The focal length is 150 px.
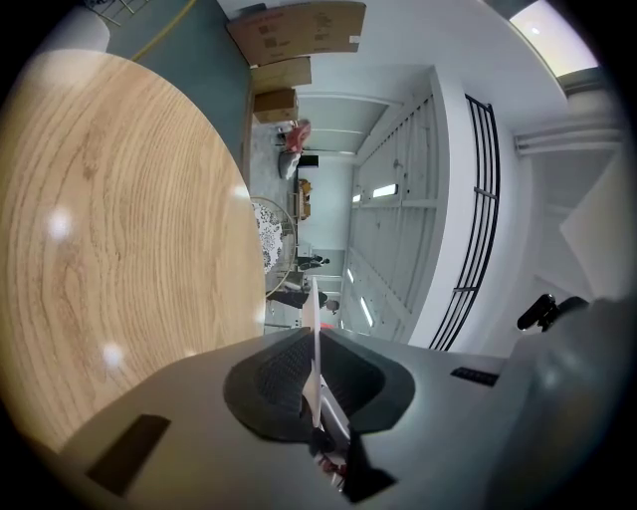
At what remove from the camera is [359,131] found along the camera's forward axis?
348.3cm

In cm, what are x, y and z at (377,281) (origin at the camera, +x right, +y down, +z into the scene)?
(161.8, 69.5, 367.7)

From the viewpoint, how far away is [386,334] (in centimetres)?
309.1

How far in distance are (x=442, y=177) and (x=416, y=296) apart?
1874 millimetres

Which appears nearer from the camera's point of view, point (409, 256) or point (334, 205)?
point (409, 256)

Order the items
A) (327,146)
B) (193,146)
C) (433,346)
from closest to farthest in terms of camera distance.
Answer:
1. (193,146)
2. (433,346)
3. (327,146)

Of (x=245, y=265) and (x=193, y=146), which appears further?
(x=245, y=265)

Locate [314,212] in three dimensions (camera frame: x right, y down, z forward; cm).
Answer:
(-3.7, -163.4, 573.0)

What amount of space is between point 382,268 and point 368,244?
1.184 meters

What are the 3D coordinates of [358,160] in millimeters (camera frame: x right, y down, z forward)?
(1690, -3615, 5126)

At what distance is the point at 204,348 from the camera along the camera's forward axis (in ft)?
0.535

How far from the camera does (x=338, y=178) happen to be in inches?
210.60

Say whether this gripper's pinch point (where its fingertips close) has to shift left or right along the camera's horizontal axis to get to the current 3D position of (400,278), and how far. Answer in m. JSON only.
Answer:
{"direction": "right", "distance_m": 1.716}

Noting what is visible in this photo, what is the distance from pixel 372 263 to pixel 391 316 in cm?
167.2

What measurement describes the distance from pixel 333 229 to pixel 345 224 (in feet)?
1.685

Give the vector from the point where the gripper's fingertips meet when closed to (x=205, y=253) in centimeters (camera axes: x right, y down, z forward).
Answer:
(-16.3, -5.5, 7.6)

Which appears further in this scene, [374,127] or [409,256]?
[374,127]

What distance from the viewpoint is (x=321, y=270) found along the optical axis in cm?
597.5

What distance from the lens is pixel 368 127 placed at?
322.0 cm

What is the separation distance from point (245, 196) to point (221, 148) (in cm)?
11.4

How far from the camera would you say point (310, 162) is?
16.566 feet

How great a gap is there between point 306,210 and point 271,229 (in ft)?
16.933

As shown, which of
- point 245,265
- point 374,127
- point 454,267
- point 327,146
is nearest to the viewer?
point 245,265

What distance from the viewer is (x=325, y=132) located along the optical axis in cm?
370.3

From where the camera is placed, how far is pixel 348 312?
582.3cm

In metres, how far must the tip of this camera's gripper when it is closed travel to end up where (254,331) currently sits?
0.303

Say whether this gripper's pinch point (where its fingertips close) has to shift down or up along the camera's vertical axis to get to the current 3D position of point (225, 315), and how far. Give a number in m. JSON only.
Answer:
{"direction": "down", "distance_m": 0.051}
